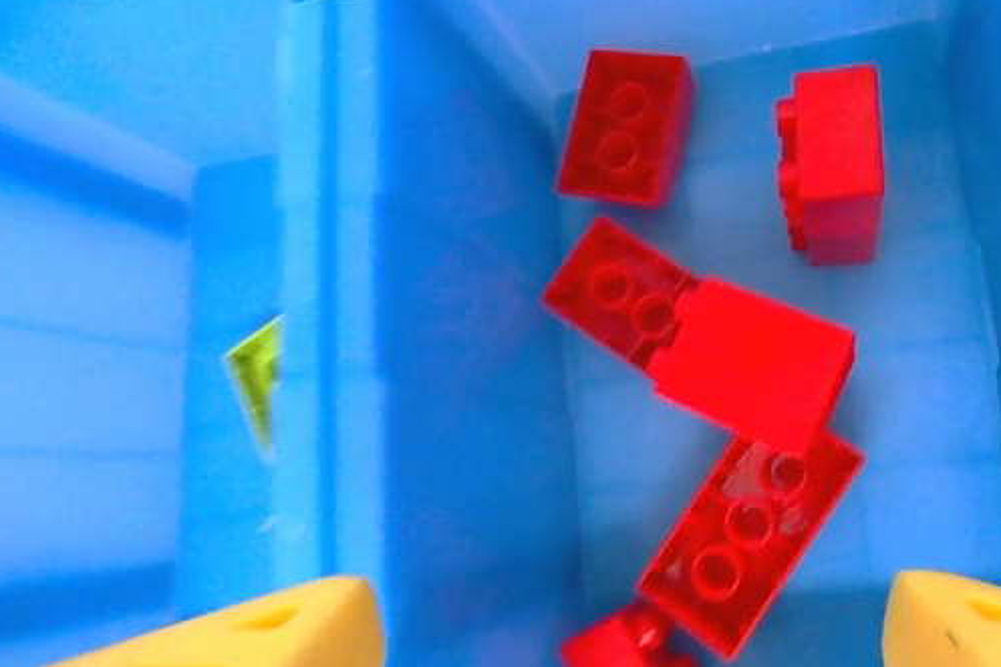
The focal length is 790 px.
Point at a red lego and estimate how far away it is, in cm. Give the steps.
Position in the image: (623, 152)
Endpoints: (613, 200), (644, 52)
Apparent span = sqrt((644 - 613)^2 + (200 - 52)^2) = 151 px
Real span ≈ 4.7 cm
Distance = focal length * real span / apparent span = 790 * 4.7 / 151 = 24.6 cm
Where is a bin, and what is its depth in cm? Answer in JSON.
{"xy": [341, 31], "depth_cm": 16.8}
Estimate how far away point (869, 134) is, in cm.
17.9
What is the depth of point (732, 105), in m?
0.256
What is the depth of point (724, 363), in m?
0.185
